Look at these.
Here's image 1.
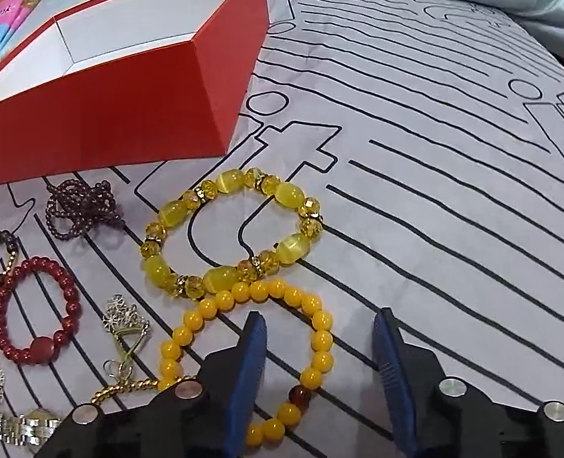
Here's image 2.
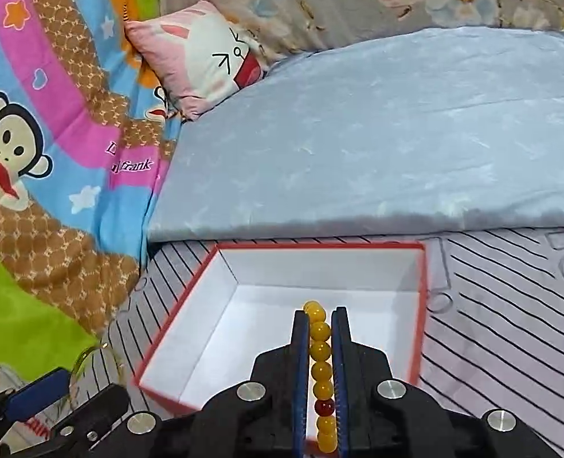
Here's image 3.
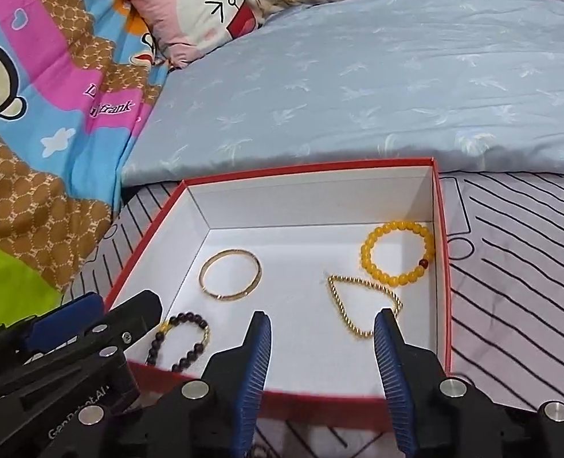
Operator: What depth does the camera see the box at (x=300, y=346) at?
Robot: 0.240 metres
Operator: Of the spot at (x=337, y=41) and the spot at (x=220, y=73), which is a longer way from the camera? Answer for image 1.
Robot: the spot at (x=337, y=41)
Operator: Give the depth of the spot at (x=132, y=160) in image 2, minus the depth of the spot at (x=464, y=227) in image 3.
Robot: 0.395 metres
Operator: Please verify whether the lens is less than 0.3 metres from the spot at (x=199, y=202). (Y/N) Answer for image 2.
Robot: N
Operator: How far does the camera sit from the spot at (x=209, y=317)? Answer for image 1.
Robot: 0.133 metres
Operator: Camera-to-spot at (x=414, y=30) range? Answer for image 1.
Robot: 0.248 metres
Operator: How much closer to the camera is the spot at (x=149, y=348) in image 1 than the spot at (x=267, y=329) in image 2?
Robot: 0.231 metres
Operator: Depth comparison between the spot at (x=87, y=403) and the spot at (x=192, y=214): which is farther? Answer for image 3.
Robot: the spot at (x=192, y=214)
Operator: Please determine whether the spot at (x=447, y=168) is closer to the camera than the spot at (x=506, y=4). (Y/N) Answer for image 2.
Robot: Y
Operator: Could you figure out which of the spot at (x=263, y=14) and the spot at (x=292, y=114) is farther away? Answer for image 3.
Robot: the spot at (x=263, y=14)
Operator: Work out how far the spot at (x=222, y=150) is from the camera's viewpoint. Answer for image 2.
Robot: 0.676 metres
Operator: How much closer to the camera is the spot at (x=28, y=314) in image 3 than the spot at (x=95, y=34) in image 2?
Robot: 0.304 metres
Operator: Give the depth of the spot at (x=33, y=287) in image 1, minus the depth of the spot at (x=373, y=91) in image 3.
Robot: -0.268 metres
